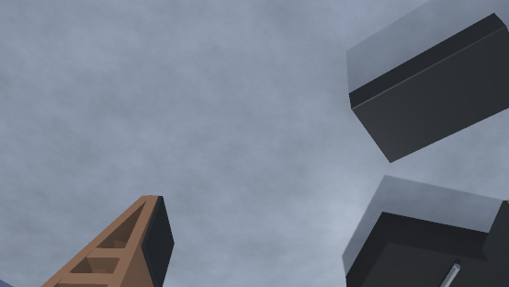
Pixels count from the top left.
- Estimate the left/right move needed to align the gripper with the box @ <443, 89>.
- 10.9 centimetres to the right.
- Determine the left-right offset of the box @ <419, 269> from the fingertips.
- 12.6 centimetres to the right.
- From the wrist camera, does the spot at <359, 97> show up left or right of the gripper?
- Right.
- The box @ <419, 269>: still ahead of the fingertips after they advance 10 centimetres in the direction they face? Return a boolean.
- True
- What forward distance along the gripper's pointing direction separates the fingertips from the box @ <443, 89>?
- 22.0 centimetres.
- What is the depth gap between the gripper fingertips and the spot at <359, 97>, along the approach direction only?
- 23.0 centimetres.
